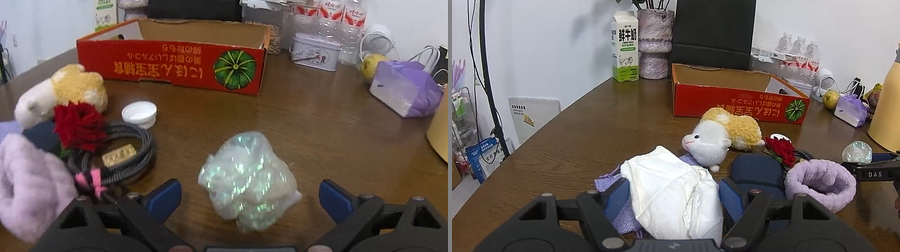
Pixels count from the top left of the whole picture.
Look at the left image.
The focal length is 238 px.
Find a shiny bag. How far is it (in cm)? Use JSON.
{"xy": [251, 180], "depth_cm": 13.2}
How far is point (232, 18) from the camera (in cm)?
50.6
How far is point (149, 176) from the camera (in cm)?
18.7
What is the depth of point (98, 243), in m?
0.051
